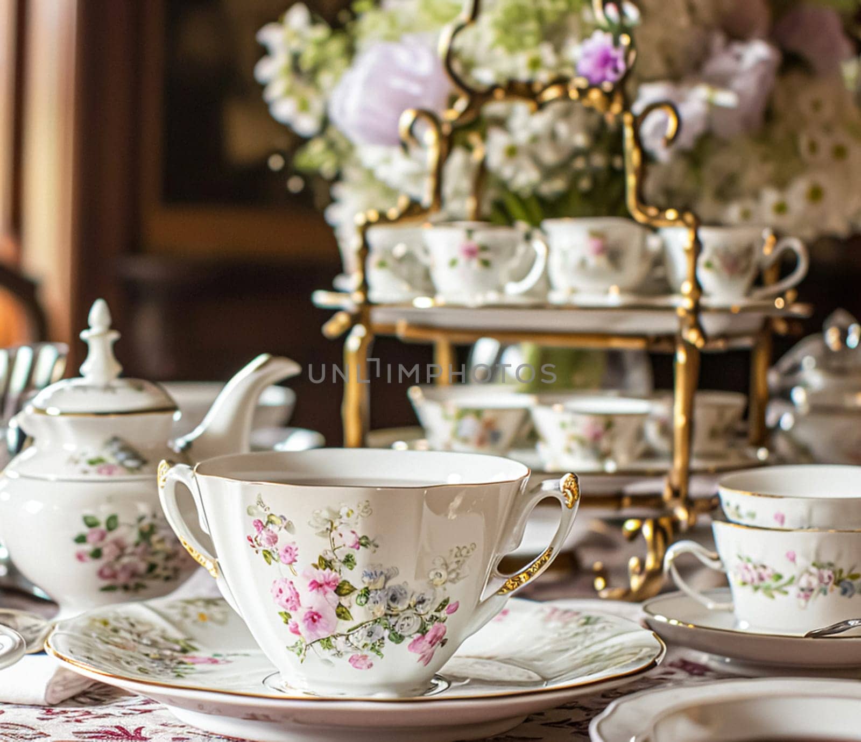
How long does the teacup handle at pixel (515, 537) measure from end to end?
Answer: The longest measurement of the teacup handle at pixel (515, 537) is around 6.3 cm.
